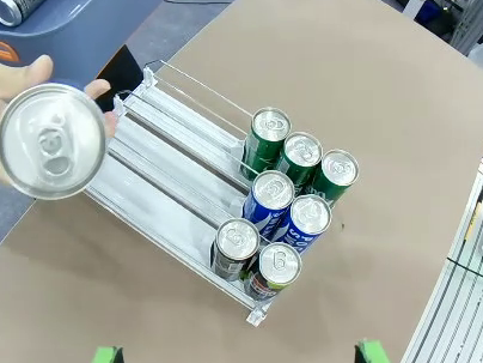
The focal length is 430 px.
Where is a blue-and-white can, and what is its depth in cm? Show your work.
Position in the image: (271, 193)
Endpoints: (250, 191), (284, 212)
Size in pixels = √((284 − 250)² + (212 − 191)²) = 40 px
Real size ≈ 4.7 cm
Distance from the camera = focal length × real size ÷ size in pixels = 430 × 4.7 ÷ 40 = 50.5 cm
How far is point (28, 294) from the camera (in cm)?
55.7
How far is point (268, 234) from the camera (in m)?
0.589
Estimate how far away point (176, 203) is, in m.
0.632
